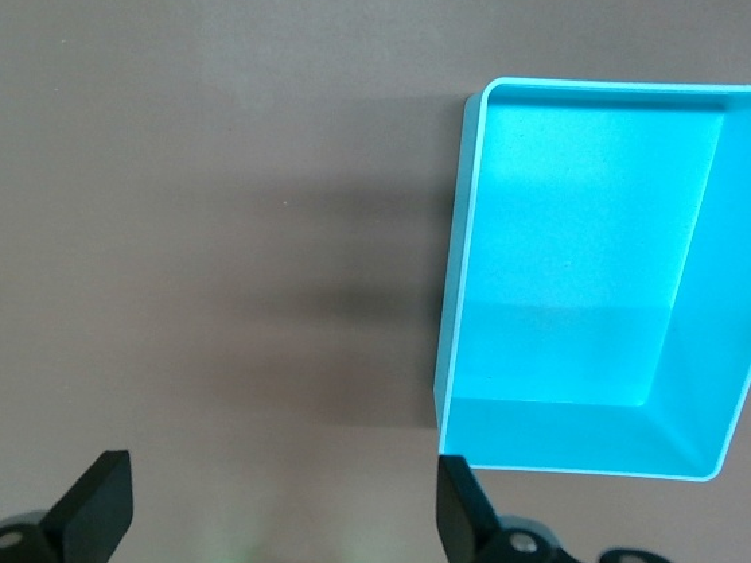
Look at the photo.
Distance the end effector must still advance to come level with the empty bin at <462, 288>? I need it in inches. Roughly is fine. About 9 inches
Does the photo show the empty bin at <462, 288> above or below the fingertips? Above
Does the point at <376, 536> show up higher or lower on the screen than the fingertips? Lower
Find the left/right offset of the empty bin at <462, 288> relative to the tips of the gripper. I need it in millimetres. 120 millimetres to the right
